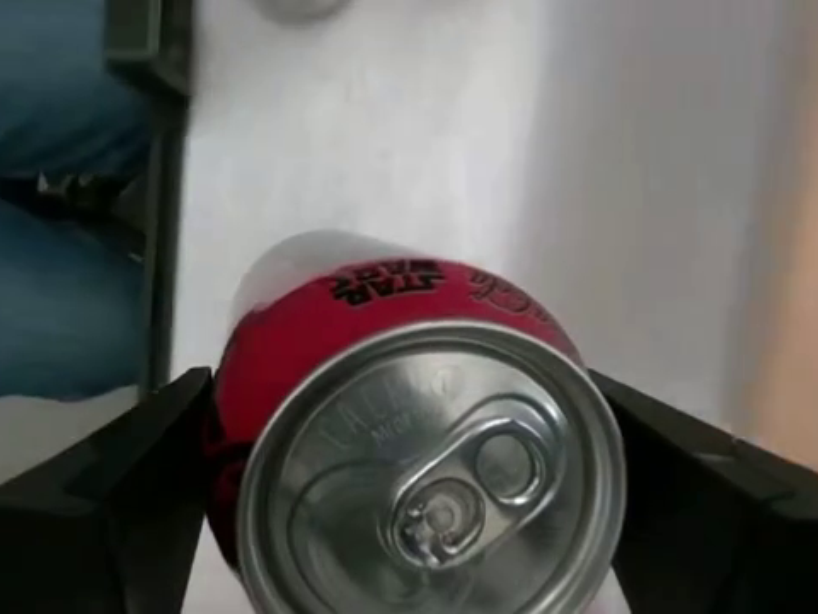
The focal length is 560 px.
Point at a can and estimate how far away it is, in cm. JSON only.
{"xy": [414, 442], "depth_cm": 7.5}
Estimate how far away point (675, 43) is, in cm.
29.1
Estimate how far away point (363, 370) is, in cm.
7.3
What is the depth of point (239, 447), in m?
0.077
